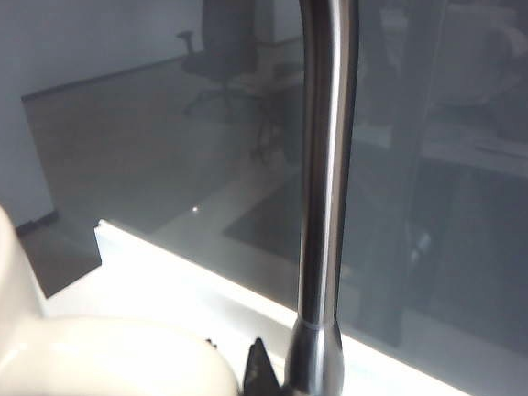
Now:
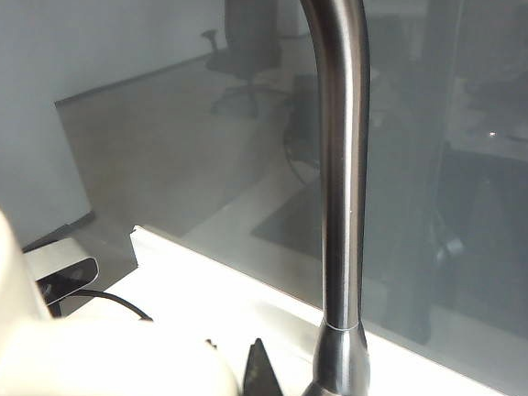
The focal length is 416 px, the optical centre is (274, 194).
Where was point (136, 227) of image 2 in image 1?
[101, 222]
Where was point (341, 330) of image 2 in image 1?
[316, 328]
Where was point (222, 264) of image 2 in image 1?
[191, 262]
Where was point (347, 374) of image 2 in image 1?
[321, 375]
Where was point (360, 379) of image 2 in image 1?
[333, 378]
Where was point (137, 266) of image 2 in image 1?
[99, 263]
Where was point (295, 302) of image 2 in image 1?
[267, 301]
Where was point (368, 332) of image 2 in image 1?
[341, 332]
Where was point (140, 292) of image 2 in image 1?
[103, 291]
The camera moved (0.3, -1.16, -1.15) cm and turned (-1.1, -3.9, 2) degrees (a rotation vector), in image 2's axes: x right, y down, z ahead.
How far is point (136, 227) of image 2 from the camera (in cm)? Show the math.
Match in image 1: (101, 222)
Lens distortion: small
With the camera's turn undone = (101, 222) rotated by (1.1, 3.9, -2) degrees = (134, 219)
Parallax in y = 219 − 227 = -8 px, too small to triangulate
Depth ≈ 55.2 cm
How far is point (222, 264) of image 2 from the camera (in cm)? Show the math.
Match in image 1: (191, 262)
Lens distortion: small
With the camera's turn undone = (191, 262) rotated by (1.1, 3.9, -2) degrees = (223, 255)
Parallax in y = 255 − 264 = -9 px, too small to triangulate
Depth ≈ 46.4 cm
